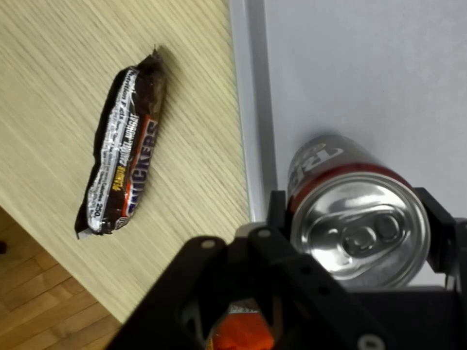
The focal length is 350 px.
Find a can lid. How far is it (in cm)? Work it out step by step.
Location: (360, 221)
Endpoints: (314, 189), (419, 269)
Apparent span = √((419 - 314)² + (269 - 189)²) = 132 px
Physical span ≈ 5.2 cm
Depth = focal length · physical span / apparent span = 350 · 5.2 / 132 = 13.8 cm
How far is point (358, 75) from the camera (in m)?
0.233
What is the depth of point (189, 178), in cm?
26.0
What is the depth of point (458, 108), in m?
0.237
